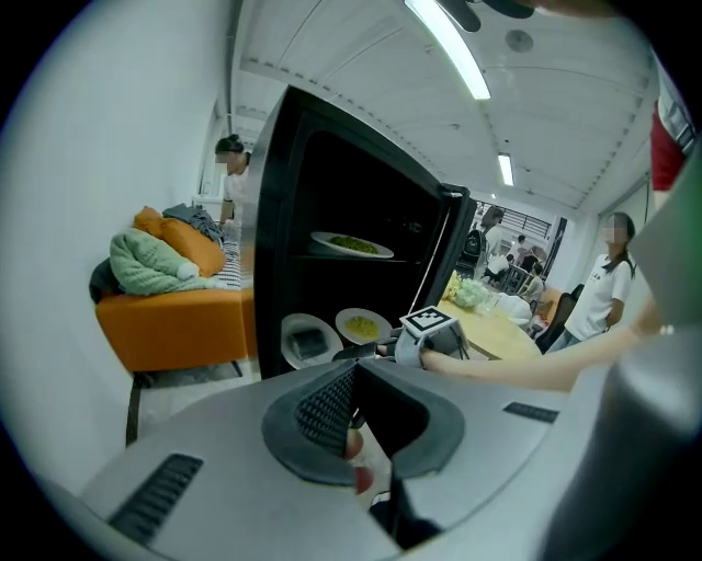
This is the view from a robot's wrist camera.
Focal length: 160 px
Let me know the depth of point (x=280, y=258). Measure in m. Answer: Roughly 0.169 meters.
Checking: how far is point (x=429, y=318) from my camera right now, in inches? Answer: Close to 8.8 inches.
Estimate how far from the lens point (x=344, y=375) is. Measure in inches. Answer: Roughly 3.5 inches from the viewpoint.
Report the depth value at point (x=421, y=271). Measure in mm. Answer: The camera is 382 millimeters from point (x=421, y=271).
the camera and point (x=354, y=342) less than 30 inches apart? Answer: Yes
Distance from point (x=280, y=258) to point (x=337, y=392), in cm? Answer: That's roughly 14.1 centimeters.
